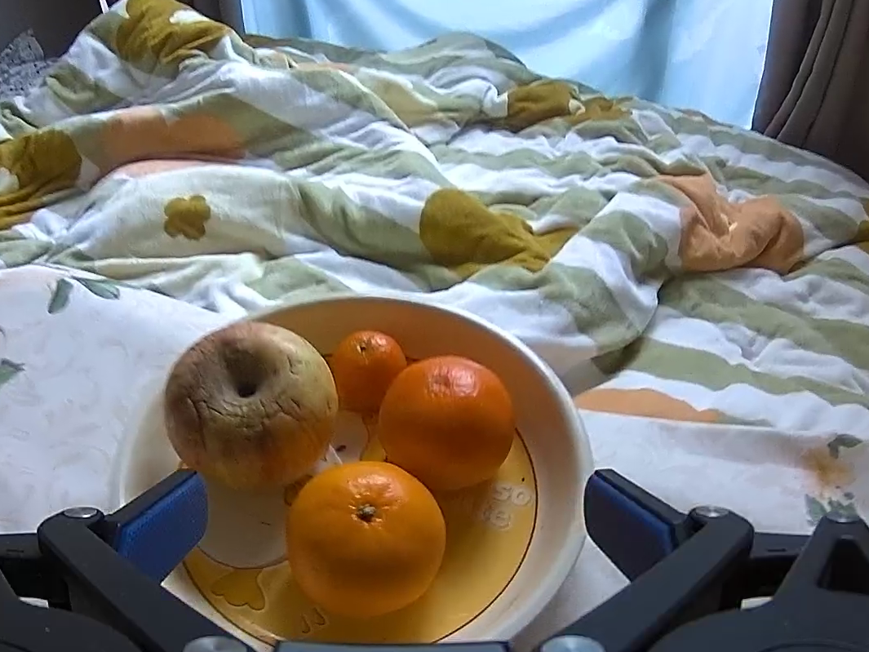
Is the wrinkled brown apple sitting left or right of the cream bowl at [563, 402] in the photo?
left
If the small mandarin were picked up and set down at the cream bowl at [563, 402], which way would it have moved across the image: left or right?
right
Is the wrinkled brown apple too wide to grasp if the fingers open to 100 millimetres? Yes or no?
no
